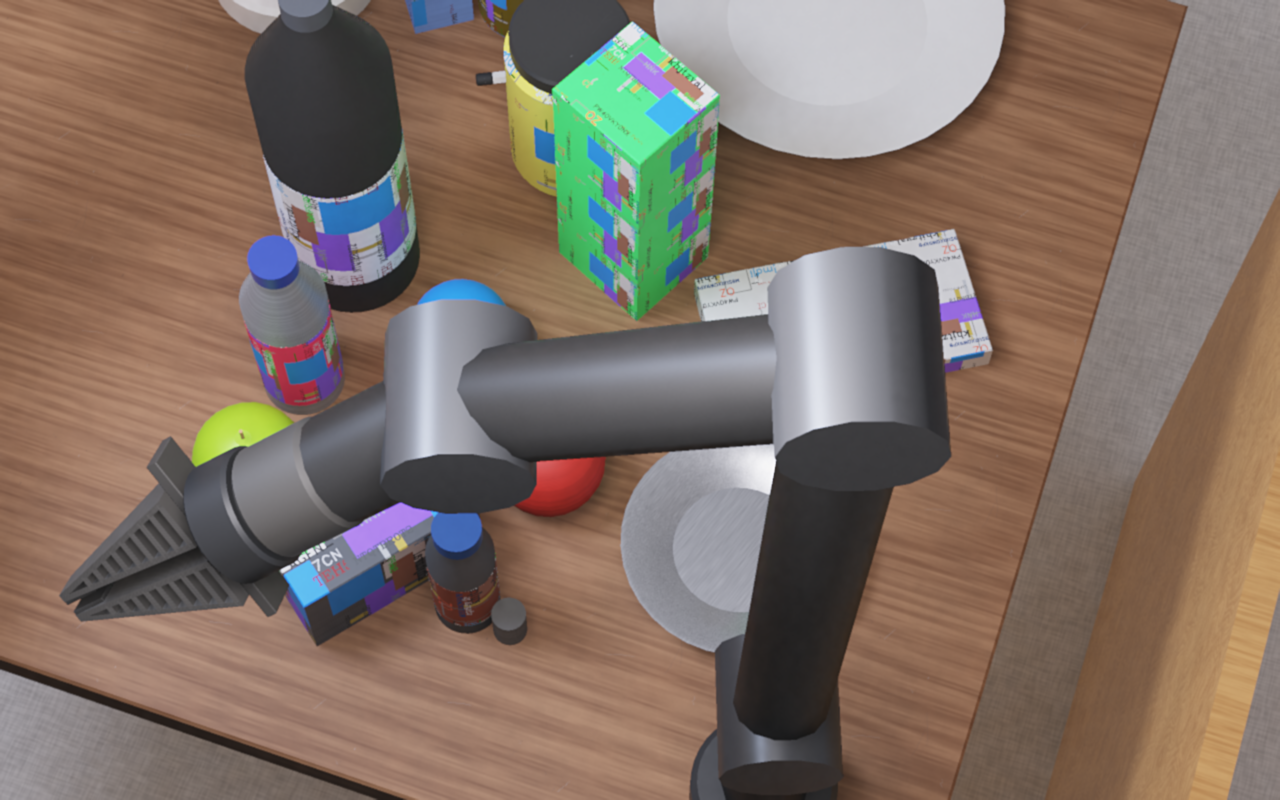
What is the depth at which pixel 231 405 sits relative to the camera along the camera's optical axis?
157.3cm

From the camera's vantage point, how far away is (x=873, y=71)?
173.6cm

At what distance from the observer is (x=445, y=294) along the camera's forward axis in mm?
1591

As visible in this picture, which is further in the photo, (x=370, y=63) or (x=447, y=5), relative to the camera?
(x=447, y=5)

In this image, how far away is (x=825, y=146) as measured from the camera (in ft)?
5.556

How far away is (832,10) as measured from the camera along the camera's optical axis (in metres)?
1.757

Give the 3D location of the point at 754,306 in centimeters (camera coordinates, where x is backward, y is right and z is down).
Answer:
(-163.6, 7.6, -6.2)

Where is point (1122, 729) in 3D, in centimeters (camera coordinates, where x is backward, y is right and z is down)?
(-183.3, 36.0, 24.6)

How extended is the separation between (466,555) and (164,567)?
12.70 inches

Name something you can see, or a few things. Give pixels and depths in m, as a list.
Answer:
- cylinder (509, 621): 1.535 m

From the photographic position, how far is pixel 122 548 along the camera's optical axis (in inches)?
44.92

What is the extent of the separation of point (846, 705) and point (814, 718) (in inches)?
9.72

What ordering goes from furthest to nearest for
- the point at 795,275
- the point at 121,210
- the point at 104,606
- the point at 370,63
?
the point at 121,210 → the point at 370,63 → the point at 104,606 → the point at 795,275

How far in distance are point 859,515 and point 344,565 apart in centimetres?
54.2

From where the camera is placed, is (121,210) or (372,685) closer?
(372,685)

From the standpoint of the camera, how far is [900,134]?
66.85 inches

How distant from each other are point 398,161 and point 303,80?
0.123 meters

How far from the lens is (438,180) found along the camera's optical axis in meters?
1.700
